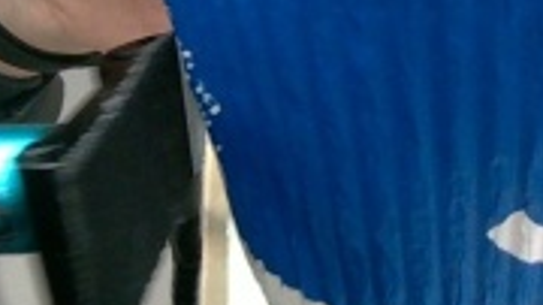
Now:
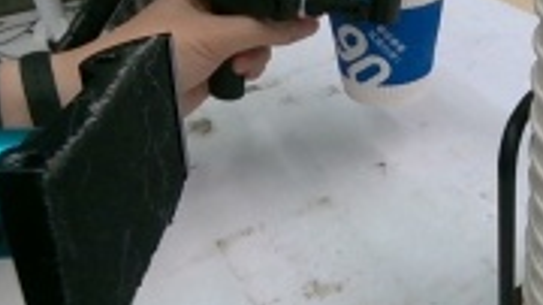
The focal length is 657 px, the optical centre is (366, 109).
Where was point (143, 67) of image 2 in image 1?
on the gripper
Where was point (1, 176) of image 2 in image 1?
on the gripper
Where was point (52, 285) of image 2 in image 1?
on the gripper
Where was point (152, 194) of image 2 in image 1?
on the gripper
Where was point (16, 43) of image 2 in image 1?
out of view
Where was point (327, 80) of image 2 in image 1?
out of view
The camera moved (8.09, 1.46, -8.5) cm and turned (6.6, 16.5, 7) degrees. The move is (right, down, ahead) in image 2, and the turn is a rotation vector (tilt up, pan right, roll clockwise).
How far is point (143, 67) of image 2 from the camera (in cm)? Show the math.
Same point in image 1: it moves with the camera, so can't triangulate
Depth by eye: about 9.3 cm
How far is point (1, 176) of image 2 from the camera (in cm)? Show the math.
Same point in image 1: it moves with the camera, so can't triangulate
Depth by eye: about 6.7 cm
